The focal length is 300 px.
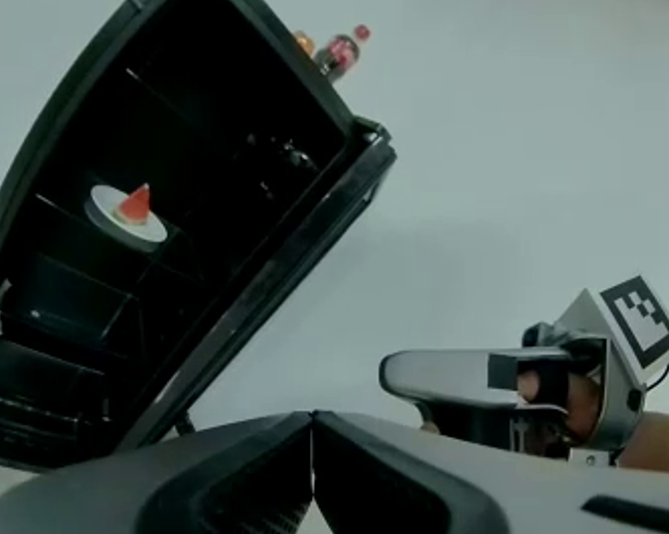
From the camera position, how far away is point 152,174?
601mm

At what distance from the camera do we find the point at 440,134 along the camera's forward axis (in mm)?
842

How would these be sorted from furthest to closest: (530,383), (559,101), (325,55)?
(559,101) → (325,55) → (530,383)

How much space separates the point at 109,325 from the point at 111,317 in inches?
1.19

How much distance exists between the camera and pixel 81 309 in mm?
665

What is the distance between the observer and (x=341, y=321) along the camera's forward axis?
2.934 ft

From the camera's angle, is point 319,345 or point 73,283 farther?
point 319,345

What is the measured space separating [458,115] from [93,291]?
1138 millimetres

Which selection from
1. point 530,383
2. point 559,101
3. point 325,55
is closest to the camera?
point 530,383

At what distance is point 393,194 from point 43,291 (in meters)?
0.987

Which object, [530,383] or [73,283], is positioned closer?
[530,383]

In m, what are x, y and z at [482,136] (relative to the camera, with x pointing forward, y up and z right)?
(0.796, 0.376, 0.432)

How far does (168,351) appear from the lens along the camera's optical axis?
57.0 cm

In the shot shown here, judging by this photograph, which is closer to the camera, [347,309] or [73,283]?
[73,283]

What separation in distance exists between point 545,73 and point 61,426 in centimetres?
172.4

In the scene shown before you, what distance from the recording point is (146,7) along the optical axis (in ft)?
0.813

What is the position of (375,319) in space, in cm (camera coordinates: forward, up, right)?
(86.0, -15.0, 11.8)

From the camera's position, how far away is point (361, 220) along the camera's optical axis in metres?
0.902

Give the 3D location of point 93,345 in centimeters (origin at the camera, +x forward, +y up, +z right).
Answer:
(66.9, -21.7, -64.1)

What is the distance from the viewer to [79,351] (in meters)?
0.627

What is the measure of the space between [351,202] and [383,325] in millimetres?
467

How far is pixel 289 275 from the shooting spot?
50.3cm

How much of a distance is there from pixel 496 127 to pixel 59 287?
1257 millimetres
